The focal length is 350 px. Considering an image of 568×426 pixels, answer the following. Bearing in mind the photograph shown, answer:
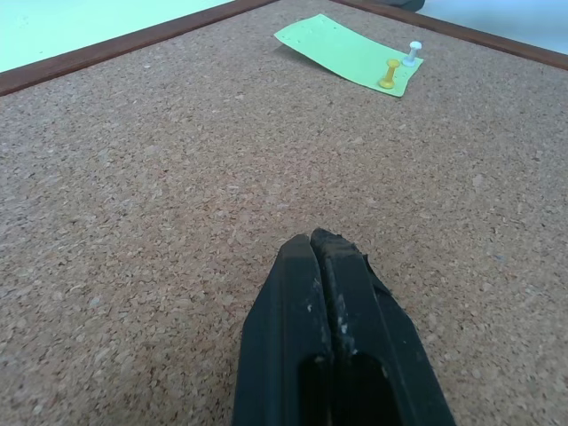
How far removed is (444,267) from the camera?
10.9cm

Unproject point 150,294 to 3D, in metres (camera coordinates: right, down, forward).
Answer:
(-0.038, 0.022, 0.098)

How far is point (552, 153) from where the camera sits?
5.99 inches

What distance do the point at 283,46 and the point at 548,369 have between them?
0.198 m

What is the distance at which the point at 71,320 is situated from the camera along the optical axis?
0.092m

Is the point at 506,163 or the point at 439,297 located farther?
the point at 506,163

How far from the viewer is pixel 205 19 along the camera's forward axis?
225mm

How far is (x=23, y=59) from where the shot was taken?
0.189m

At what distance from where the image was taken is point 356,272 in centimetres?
7.5

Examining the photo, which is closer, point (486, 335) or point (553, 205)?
point (486, 335)

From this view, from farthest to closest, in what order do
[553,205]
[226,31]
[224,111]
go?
1. [226,31]
2. [224,111]
3. [553,205]

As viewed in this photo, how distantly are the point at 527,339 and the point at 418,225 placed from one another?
0.045 metres

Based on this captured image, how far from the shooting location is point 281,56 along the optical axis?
19.9 centimetres

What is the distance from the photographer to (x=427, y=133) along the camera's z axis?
15.6 cm

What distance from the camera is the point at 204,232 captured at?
113mm

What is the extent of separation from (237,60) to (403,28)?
0.419 ft

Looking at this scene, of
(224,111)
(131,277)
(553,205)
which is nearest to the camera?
(131,277)

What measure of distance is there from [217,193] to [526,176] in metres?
0.124

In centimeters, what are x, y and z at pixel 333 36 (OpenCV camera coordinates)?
(3.1, -11.2, 21.6)

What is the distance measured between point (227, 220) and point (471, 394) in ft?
0.277

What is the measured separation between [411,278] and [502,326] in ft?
0.090

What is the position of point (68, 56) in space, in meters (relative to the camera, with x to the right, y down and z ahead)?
(-0.115, -0.086, 0.184)
